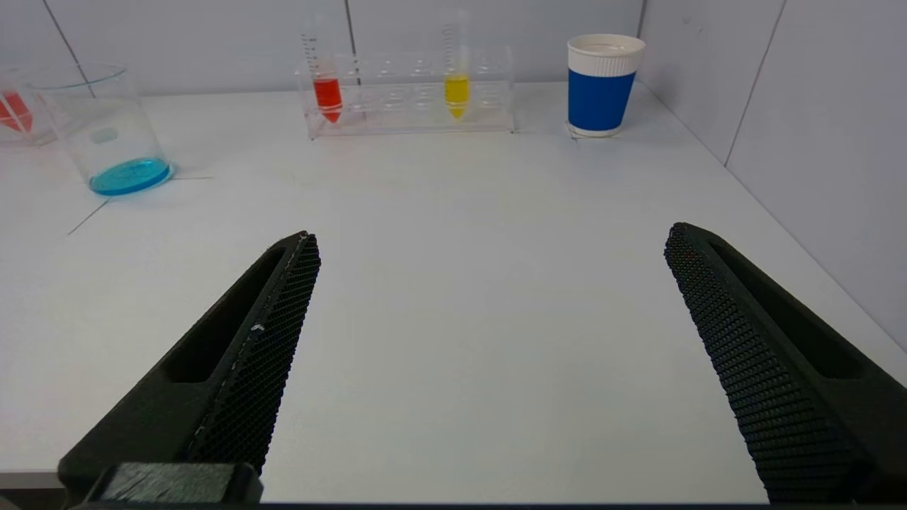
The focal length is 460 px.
Based on the photo, the length of the blue-and-white cup is estimated at 10.8 cm.
The range from the camera to the blue-and-white cup is 44.6 cm.
The distance between the camera and the graduated test tube at pixel (326, 73) comes out to 51.8 cm.
The real width of the blue-and-white cup is roughly 6.3 cm.
